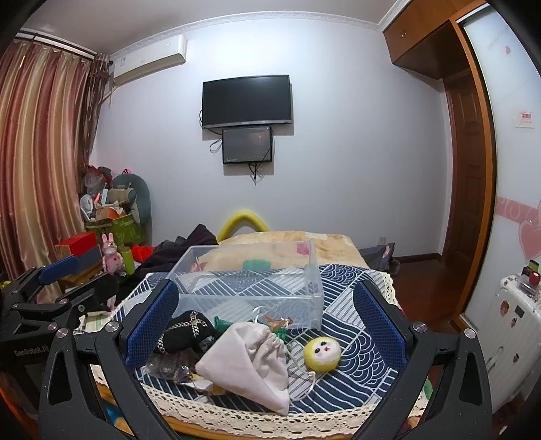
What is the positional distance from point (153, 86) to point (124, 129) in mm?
513

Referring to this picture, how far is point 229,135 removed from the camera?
60.94 inches

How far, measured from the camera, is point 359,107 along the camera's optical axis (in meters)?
1.474

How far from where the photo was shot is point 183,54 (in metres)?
1.331

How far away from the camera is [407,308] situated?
1.214 meters

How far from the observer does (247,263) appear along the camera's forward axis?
43.7cm

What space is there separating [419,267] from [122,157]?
326.1cm

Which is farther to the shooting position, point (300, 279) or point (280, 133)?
point (280, 133)

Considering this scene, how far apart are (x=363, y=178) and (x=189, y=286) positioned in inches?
66.31

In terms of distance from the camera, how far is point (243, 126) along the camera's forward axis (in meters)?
1.541

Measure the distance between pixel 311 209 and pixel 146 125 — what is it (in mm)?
1742

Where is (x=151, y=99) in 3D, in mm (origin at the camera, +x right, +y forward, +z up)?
(-1084, 1532, 1210)

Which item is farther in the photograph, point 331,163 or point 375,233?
point 375,233

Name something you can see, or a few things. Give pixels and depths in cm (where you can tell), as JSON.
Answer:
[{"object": "counter", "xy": [355, 376], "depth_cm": 19.4}, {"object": "yellow felt ball", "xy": [321, 354], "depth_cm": 21.2}, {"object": "clear plastic bin", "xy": [250, 288]}]

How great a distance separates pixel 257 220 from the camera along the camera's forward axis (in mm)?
1765

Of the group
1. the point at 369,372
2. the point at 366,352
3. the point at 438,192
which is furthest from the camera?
the point at 438,192

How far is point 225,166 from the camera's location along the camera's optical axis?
5.526 ft

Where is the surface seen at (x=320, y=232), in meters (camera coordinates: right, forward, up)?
(0.490, 1.788, -0.066)
